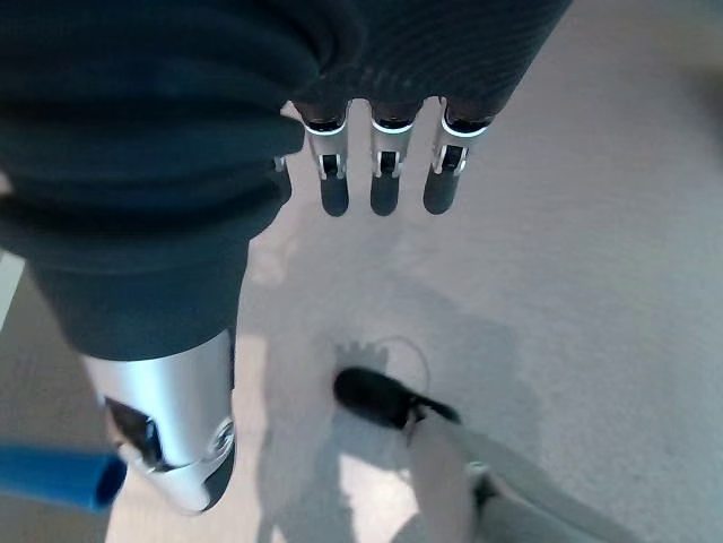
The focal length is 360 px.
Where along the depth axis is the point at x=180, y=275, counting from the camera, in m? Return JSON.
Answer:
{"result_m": 0.095}
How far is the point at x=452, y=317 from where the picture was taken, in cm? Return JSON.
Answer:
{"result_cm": 63.6}
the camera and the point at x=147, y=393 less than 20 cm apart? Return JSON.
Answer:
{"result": true}
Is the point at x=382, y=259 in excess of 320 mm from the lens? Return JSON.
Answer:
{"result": true}
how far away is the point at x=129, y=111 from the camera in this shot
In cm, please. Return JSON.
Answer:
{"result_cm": 6.2}
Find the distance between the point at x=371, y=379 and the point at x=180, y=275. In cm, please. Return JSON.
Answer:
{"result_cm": 53.8}
